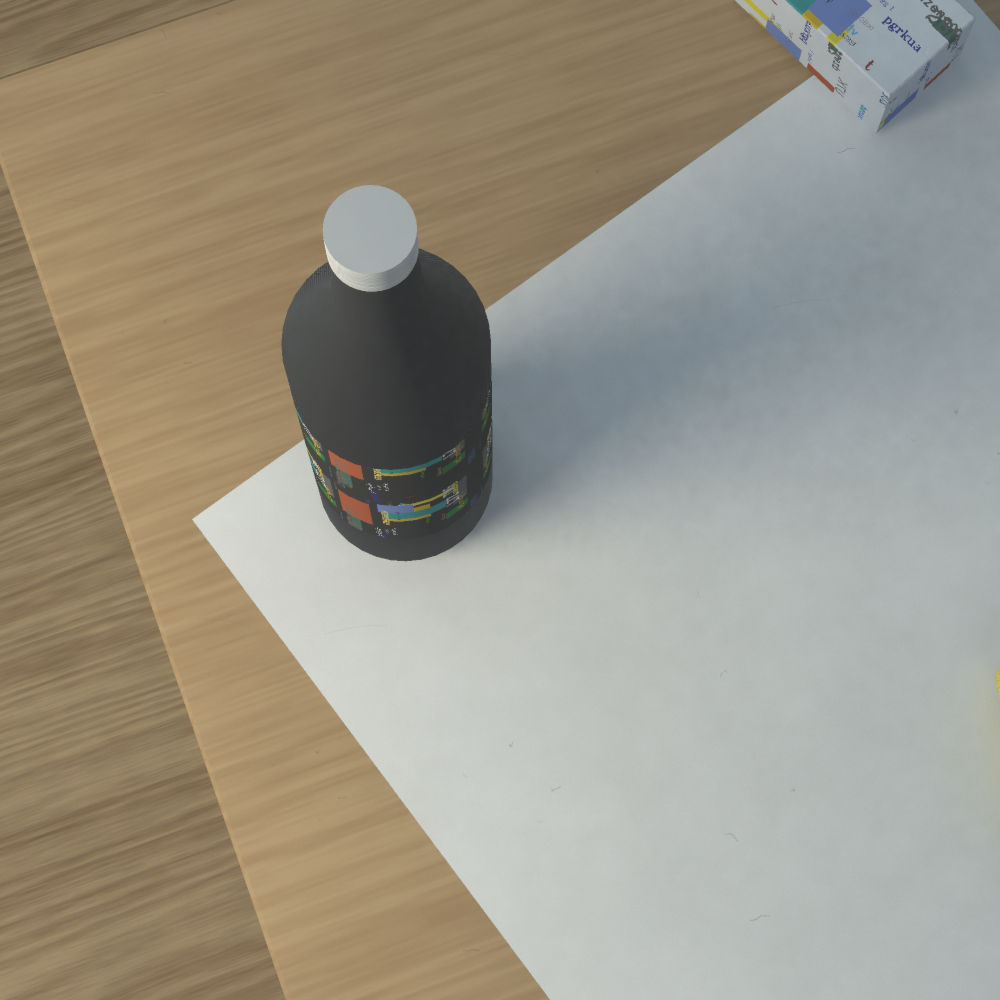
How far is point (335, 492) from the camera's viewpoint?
995 millimetres

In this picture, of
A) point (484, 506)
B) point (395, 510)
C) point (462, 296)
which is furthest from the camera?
point (484, 506)

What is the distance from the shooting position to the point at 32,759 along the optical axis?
1702 mm

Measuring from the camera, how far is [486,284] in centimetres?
110.6

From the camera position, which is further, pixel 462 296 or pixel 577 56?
pixel 577 56

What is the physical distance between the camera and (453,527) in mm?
1043

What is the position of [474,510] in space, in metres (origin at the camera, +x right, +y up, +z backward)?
(-0.011, -0.004, -1.050)

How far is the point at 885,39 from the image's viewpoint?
42.90 inches

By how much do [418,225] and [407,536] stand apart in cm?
16.1

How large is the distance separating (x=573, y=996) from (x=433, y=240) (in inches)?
13.26

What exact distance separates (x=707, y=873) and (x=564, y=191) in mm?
310

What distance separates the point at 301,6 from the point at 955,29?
0.295 metres

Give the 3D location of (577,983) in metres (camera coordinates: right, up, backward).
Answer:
(0.032, -0.200, -1.028)

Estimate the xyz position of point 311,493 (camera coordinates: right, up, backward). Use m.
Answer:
(-0.082, 0.003, -1.081)

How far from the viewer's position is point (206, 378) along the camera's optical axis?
1095 millimetres

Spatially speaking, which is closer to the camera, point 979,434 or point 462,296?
point 462,296

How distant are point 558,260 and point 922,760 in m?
0.271

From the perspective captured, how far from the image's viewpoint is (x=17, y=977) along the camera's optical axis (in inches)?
65.56

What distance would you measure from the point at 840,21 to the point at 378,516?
0.307m

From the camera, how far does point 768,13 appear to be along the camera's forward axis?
3.673ft

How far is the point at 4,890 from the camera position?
168.0 centimetres

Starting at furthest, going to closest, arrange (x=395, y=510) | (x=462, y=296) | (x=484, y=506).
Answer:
1. (x=484, y=506)
2. (x=395, y=510)
3. (x=462, y=296)

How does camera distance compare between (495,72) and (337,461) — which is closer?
(337,461)
